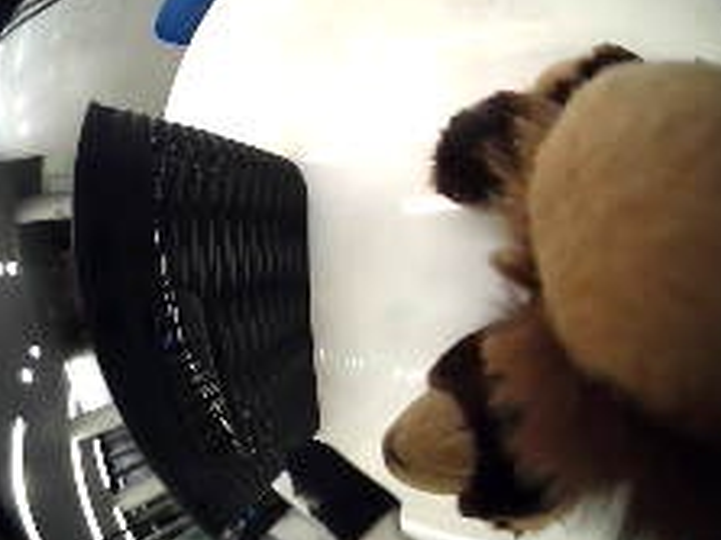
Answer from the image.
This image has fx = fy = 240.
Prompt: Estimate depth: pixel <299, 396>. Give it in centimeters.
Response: 17.1 cm

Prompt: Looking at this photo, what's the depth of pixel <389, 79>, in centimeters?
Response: 12.1 cm

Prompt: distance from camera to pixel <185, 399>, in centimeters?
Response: 9.1 cm

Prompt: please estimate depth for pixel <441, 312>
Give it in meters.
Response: 0.129 m

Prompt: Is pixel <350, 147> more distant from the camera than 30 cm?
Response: No

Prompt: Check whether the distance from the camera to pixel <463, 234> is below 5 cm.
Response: No

